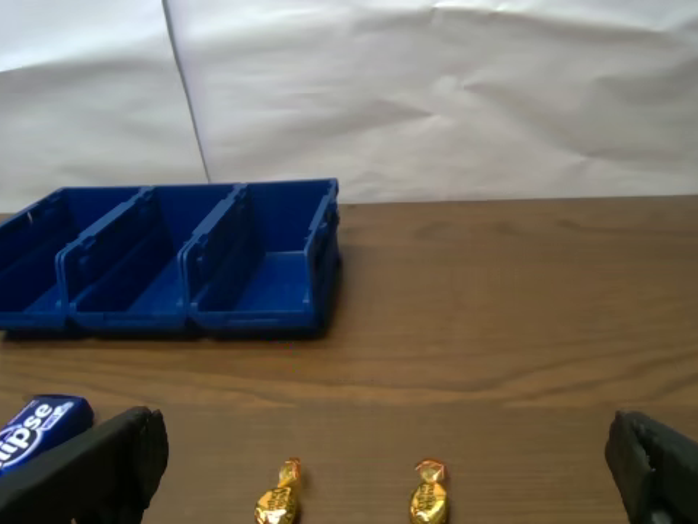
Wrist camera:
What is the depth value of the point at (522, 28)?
48.1 cm
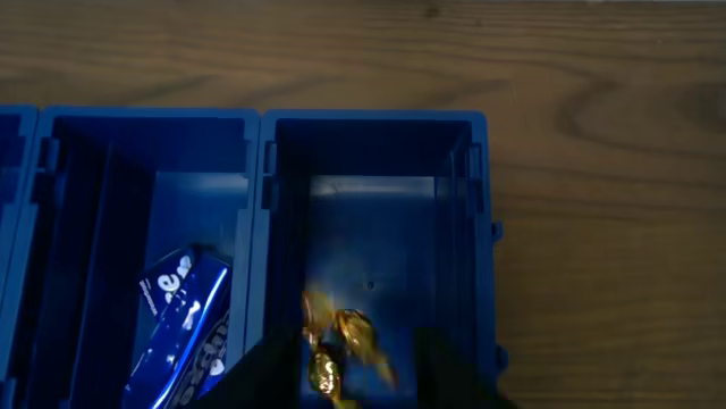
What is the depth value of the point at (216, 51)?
26.7 cm
